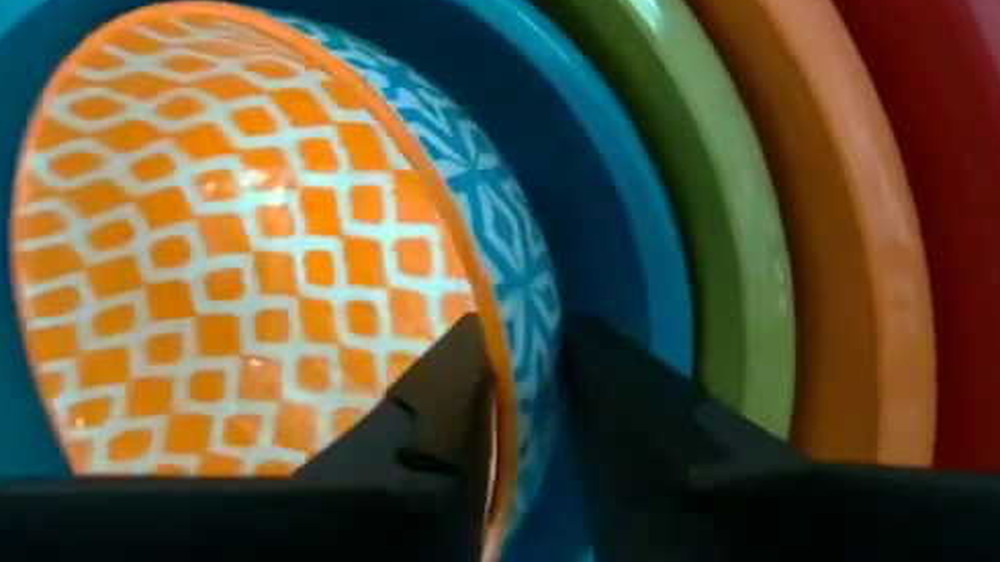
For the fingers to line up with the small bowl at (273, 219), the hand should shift 0.051 meters left.
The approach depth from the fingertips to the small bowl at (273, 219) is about 0.043 meters.
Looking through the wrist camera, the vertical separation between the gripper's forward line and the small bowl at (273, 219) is 0.006 meters up.
